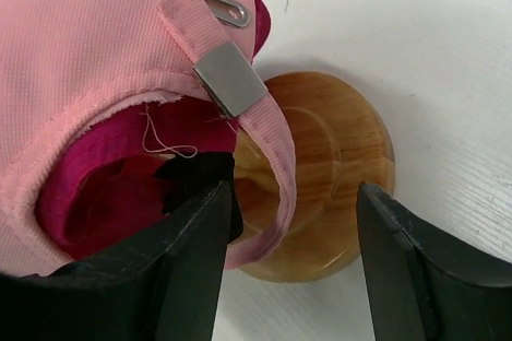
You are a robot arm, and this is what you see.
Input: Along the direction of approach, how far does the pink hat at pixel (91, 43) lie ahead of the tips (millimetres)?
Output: 13 mm
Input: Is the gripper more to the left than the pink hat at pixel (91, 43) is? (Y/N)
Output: N
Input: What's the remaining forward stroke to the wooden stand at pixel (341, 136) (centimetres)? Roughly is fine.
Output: 10 cm
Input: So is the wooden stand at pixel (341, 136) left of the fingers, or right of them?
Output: Right
